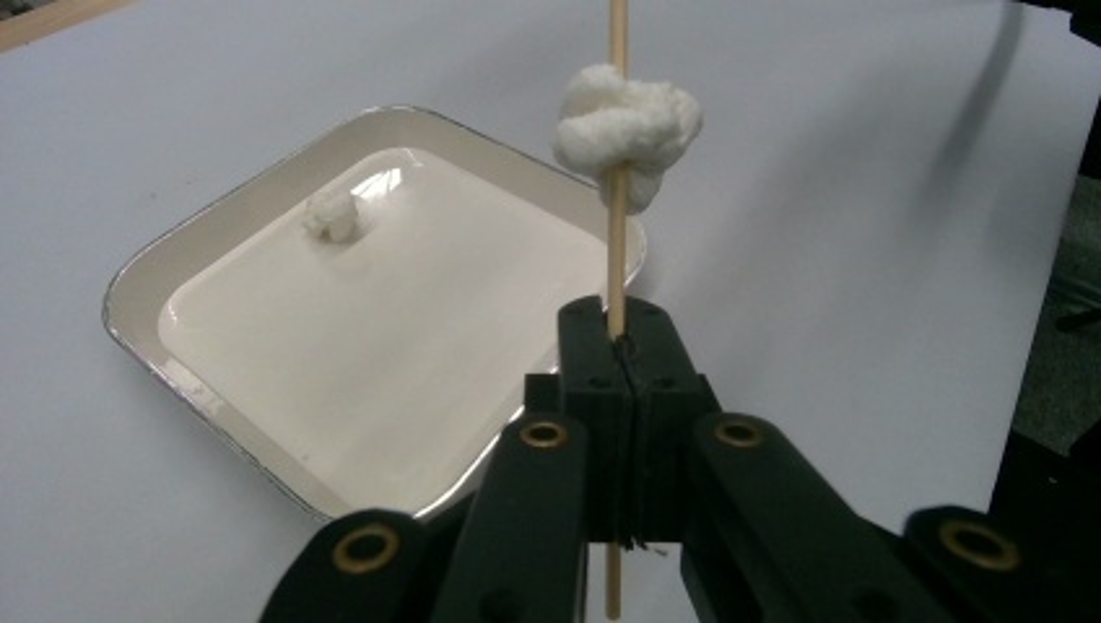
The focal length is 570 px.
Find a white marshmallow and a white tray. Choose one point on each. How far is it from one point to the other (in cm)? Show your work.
White marshmallow: pixel (632, 123), depth: about 8.6 cm
White tray: pixel (349, 351), depth: about 19.7 cm
Gap across the image: about 9.3 cm
Depth gap = 19.7 - 8.6 = 11.1 cm
Straight-line distance = sqrt(gap across the image^2 + depth gap^2) = sqrt(9.3^2 + 11.1^2) = 14.5 cm
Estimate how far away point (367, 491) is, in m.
0.168
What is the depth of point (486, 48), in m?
0.324
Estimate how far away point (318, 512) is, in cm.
14.9
